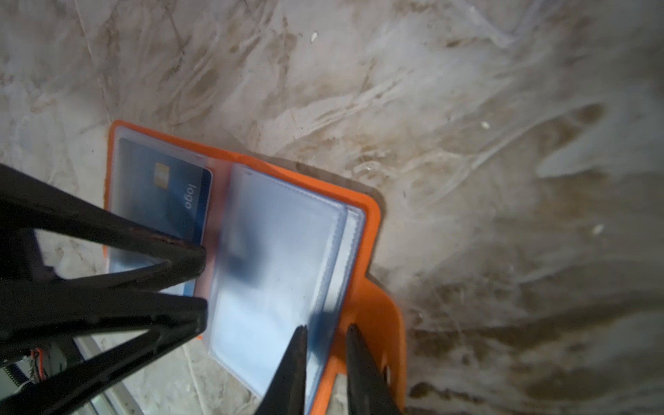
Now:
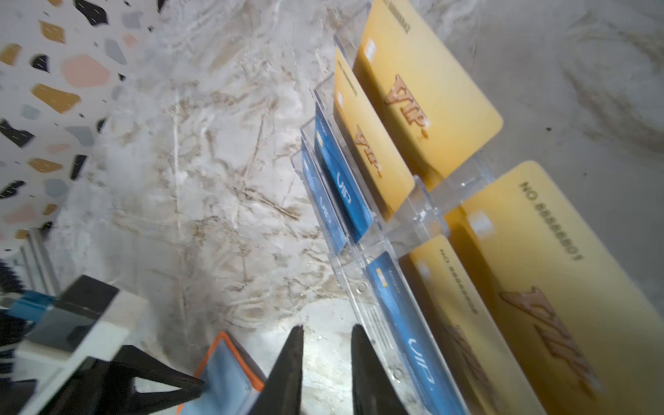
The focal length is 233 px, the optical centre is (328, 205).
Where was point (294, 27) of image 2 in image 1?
out of view
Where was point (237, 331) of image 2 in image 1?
[188, 128]
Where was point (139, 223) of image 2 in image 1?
[54, 88]
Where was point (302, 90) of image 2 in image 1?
out of view
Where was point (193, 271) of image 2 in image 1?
[119, 93]
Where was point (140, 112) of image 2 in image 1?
out of view
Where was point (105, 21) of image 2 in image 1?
out of view
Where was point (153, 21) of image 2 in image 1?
out of view
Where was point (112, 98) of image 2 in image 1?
out of view
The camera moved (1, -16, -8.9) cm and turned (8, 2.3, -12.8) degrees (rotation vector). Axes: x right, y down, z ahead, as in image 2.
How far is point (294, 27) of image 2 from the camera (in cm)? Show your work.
Match in image 1: out of view, so can't triangulate
Estimated depth ~ 27.1 cm
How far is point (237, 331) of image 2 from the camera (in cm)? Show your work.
Match in image 1: (188, 128)
Lens distortion: small, but non-square pixels can throw off triangulation
Estimated depth ~ 23.3 cm
